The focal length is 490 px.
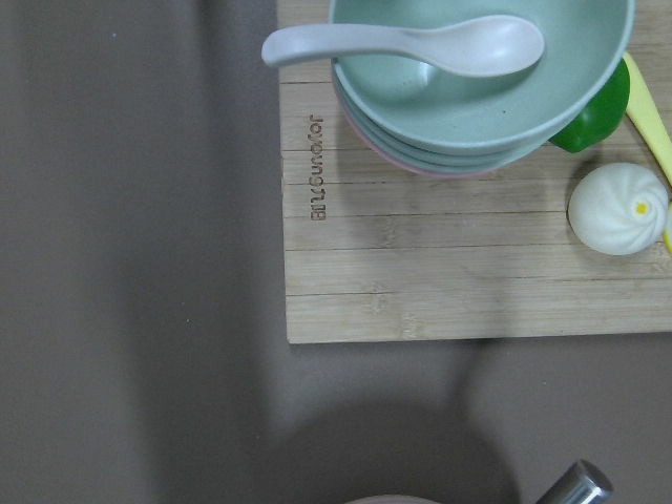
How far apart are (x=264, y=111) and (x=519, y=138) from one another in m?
0.188

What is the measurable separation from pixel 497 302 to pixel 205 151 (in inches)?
8.85

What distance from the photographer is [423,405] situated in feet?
1.119

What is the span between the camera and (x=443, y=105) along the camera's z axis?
0.269 meters

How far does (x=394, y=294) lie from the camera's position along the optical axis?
327mm

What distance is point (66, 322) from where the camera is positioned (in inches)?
13.31

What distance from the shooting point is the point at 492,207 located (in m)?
0.327

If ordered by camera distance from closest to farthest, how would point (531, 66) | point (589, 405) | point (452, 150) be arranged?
point (452, 150)
point (531, 66)
point (589, 405)

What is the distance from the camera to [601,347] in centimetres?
34.0

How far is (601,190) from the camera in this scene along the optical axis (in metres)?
0.302

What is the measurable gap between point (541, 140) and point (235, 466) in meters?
0.288

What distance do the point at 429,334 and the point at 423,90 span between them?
0.158 metres

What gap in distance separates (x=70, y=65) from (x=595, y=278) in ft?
1.272

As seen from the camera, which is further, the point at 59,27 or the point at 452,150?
the point at 59,27

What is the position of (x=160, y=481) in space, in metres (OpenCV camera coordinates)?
(-0.125, 0.163, 0.342)

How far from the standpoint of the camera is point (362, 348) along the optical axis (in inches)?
13.37

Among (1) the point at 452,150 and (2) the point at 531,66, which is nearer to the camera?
(1) the point at 452,150

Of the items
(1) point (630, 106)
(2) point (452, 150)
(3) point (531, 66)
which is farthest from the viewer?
(1) point (630, 106)

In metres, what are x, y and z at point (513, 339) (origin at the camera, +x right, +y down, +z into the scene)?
(0.123, 0.062, 0.339)

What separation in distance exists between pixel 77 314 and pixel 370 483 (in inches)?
9.33

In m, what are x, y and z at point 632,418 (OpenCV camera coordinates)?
(0.209, 0.119, 0.342)

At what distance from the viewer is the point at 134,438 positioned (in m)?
0.341

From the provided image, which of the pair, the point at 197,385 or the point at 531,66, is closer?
the point at 531,66
